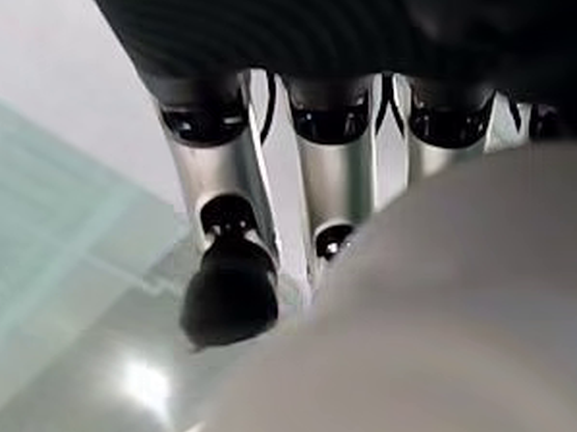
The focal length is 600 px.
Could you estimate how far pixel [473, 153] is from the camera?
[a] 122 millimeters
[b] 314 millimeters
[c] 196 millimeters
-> [a] 122 millimeters
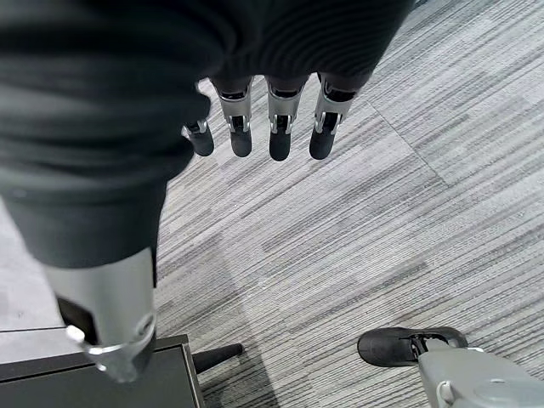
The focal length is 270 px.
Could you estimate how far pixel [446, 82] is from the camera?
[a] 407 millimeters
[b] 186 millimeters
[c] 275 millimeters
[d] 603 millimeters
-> [d] 603 millimeters
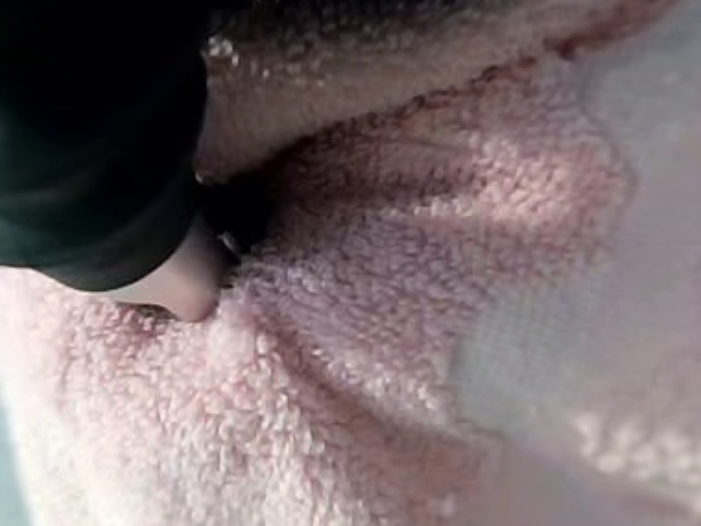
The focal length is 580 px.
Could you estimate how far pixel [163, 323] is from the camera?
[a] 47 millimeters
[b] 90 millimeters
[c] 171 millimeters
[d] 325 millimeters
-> [b] 90 millimeters
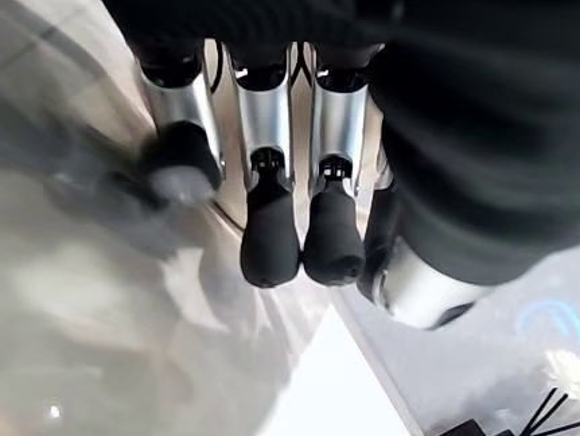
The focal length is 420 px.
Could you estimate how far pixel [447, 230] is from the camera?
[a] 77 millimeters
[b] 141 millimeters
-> [a] 77 millimeters
